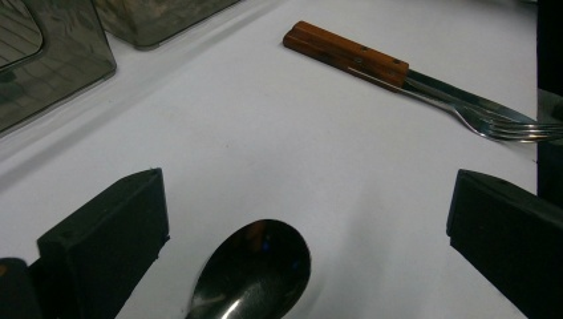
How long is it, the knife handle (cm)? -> 9.7
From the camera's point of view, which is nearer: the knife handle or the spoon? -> spoon
